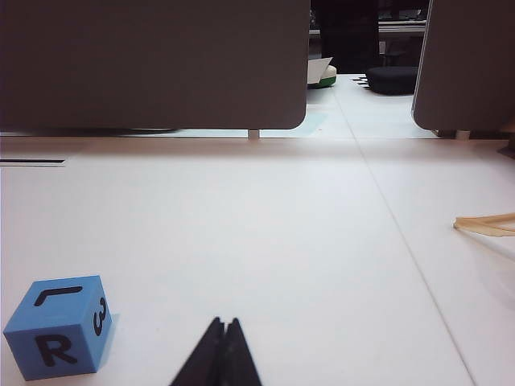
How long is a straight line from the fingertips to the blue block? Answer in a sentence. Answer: Distance is 206 mm.
